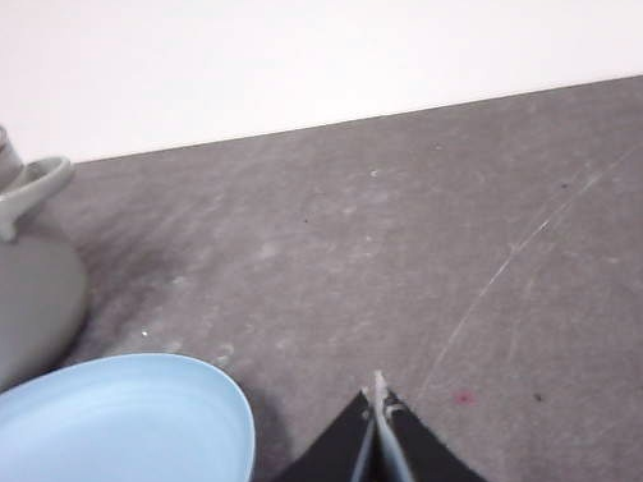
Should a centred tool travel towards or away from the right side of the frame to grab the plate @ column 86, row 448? away from
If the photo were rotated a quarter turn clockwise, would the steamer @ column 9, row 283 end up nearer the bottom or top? top
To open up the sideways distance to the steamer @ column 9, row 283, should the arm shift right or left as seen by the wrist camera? right
